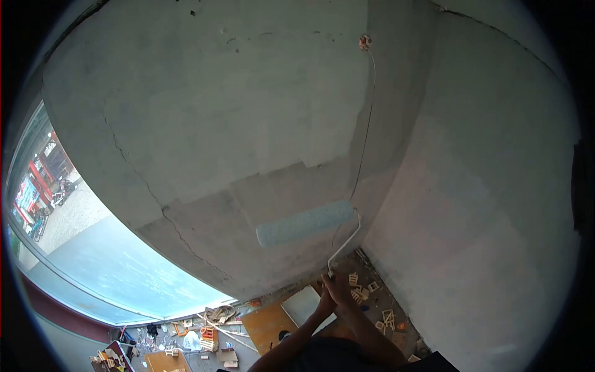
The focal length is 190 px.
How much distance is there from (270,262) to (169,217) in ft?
3.151

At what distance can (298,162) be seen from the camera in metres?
0.803

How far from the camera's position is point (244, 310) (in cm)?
188.4

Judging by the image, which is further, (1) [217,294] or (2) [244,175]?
(1) [217,294]

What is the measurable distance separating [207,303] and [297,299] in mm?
1174

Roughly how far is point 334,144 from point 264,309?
4.239 ft

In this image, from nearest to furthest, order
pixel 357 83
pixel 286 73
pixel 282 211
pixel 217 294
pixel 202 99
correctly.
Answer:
pixel 202 99, pixel 286 73, pixel 357 83, pixel 282 211, pixel 217 294

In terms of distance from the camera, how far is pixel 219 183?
0.675 metres

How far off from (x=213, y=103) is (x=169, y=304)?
2023 mm

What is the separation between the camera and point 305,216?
426 millimetres

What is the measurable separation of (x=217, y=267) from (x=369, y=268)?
1.951 meters

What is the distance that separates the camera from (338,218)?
1.402ft

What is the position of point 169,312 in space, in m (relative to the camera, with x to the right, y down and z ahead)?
(-1.516, 1.488, 1.505)

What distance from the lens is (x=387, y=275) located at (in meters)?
1.901

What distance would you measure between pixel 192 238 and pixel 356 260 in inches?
84.34

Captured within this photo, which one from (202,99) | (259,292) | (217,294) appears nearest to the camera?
(202,99)

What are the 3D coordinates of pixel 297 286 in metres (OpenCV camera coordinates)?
(0.012, 1.219, 2.094)

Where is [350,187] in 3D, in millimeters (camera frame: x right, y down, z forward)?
(336, 5, 1146)

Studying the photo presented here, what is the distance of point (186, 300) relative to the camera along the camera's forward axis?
1.470 m

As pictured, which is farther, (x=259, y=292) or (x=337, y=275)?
(x=259, y=292)

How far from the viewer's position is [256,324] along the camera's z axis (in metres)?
1.153

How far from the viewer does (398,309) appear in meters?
1.811
